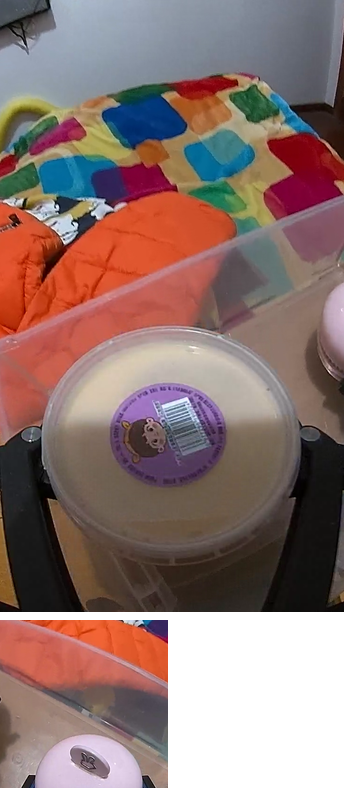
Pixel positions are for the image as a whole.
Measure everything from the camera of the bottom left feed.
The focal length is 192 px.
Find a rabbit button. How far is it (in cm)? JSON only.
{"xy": [90, 762], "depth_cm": 8.9}
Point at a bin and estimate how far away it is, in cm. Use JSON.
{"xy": [121, 700], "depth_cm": 14.2}
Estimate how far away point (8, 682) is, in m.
0.190
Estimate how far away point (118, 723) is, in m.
0.167
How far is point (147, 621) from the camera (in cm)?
43.6
